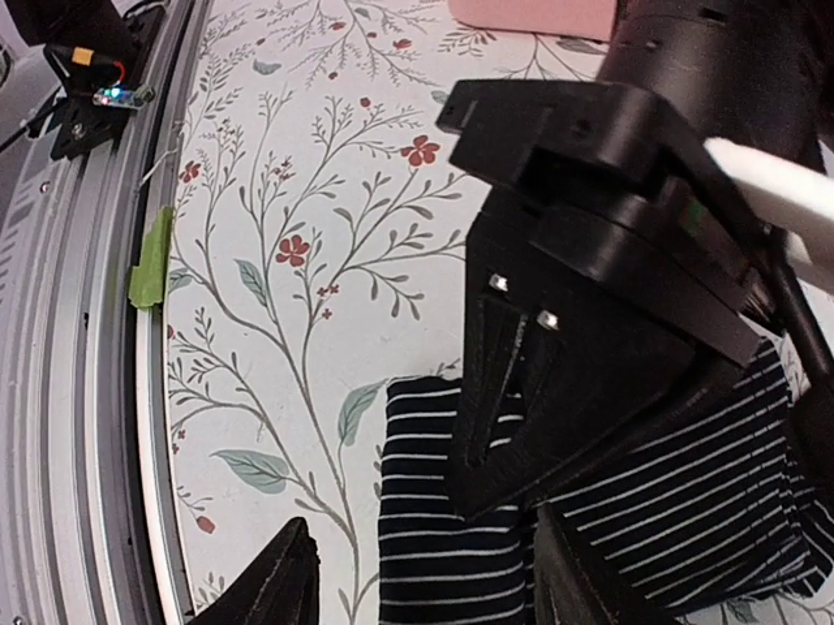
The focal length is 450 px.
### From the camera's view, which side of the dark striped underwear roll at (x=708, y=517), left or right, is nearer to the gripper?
left

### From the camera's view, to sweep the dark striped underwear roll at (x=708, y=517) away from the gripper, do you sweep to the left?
no

